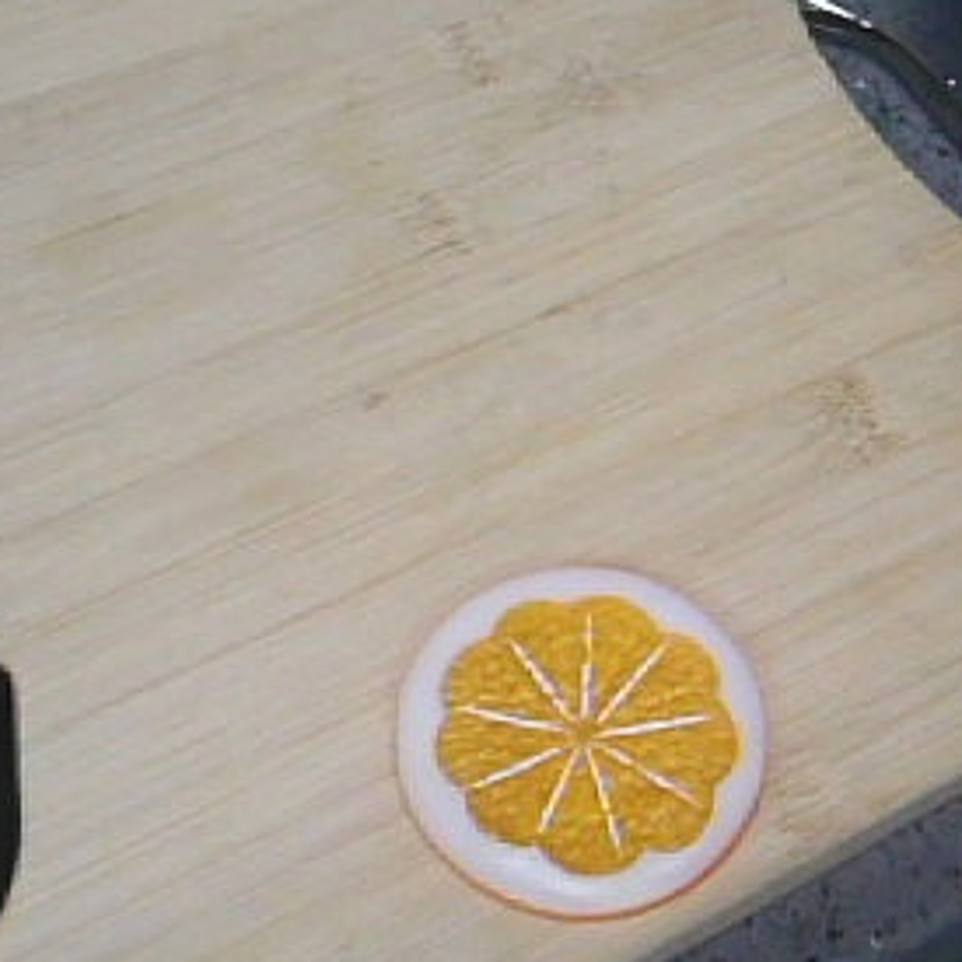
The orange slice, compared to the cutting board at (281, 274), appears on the right side in the image.
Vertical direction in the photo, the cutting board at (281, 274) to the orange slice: down.
